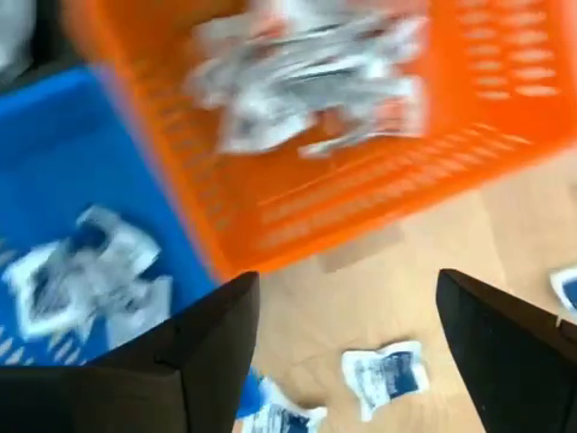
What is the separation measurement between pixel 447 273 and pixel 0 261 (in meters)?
0.201

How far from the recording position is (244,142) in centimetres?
18.6

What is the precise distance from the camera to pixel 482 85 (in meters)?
0.180

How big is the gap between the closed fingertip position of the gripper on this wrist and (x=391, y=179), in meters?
0.077

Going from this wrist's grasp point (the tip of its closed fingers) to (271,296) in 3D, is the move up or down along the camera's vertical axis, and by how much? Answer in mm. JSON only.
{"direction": "down", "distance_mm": 26}

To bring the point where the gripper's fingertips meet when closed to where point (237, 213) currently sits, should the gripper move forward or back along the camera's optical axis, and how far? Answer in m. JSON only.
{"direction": "forward", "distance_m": 0.071}

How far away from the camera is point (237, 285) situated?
9.2 cm

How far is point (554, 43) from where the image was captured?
0.455 ft

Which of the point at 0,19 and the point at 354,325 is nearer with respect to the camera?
the point at 0,19

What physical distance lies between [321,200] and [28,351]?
6.22 inches

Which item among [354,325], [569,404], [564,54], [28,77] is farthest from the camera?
[354,325]

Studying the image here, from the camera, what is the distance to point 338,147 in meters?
0.186

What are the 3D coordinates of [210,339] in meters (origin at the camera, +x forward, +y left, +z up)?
(0.069, 0.013, -0.022)

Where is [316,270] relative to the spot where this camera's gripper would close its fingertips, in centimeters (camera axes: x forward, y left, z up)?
(10.6, 0.1, -1.0)

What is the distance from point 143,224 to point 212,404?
0.147m

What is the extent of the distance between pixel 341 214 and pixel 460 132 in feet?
0.256

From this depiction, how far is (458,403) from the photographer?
0.815 feet

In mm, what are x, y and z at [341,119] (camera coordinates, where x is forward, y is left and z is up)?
(185, -26, 46)

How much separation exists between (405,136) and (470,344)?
12.5 cm

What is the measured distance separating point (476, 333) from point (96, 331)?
0.668 ft

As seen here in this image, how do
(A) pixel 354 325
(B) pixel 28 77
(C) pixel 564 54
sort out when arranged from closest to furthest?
(C) pixel 564 54 < (B) pixel 28 77 < (A) pixel 354 325

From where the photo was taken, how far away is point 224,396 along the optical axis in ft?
0.250

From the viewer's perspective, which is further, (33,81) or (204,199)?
(33,81)

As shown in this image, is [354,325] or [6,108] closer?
[6,108]

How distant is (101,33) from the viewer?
126 millimetres

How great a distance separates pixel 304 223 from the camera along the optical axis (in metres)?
0.166

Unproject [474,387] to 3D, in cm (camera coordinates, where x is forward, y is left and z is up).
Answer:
(8.4, -4.1, -3.8)
